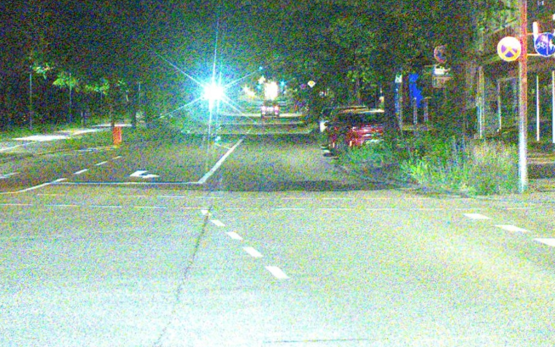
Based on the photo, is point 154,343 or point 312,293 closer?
point 154,343

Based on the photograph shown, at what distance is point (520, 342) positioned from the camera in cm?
1388

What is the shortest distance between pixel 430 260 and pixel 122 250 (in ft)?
10.9

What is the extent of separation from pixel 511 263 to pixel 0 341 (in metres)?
9.01

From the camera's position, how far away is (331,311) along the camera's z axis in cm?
1587

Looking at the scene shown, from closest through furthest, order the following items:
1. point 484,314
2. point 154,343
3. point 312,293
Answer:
1. point 154,343
2. point 484,314
3. point 312,293

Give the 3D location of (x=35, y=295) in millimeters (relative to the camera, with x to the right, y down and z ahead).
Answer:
(-1938, 969, 16797)

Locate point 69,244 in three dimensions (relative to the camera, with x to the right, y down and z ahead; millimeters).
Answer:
(-2311, 782, 23373)

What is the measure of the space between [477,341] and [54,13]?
57.8 m

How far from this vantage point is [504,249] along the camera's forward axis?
922 inches

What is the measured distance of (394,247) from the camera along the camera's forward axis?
23515mm

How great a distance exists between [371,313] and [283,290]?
2.03 m

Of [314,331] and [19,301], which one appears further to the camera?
[19,301]

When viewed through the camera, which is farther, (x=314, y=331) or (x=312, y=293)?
(x=312, y=293)

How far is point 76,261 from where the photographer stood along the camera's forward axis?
20670 mm

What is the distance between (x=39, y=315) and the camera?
1527 cm

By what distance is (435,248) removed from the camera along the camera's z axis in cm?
2361

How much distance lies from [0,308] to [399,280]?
4.56 meters

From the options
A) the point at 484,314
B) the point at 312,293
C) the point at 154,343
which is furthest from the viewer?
the point at 312,293

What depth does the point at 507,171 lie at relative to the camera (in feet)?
121

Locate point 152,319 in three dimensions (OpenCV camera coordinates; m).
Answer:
(-0.89, 1.03, 14.96)

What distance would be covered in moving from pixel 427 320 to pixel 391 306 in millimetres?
1078

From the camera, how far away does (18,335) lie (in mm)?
13975
